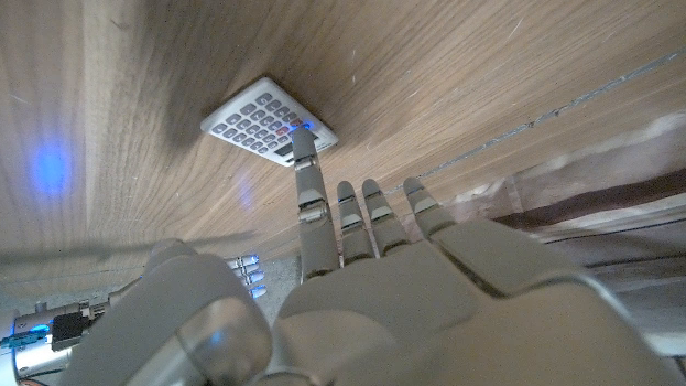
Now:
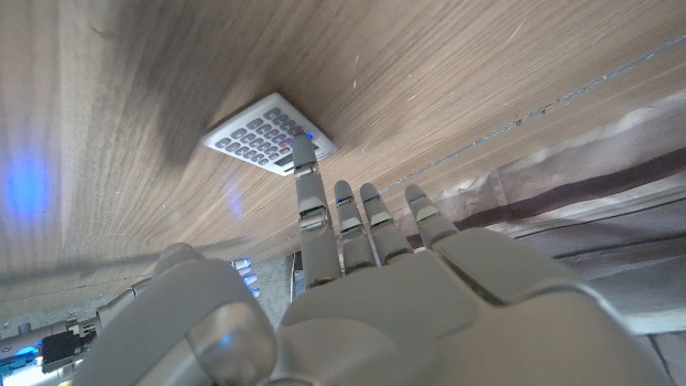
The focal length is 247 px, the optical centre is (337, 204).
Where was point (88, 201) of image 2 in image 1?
[108, 185]
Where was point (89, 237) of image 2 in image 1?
[110, 221]
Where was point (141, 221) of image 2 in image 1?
[156, 206]
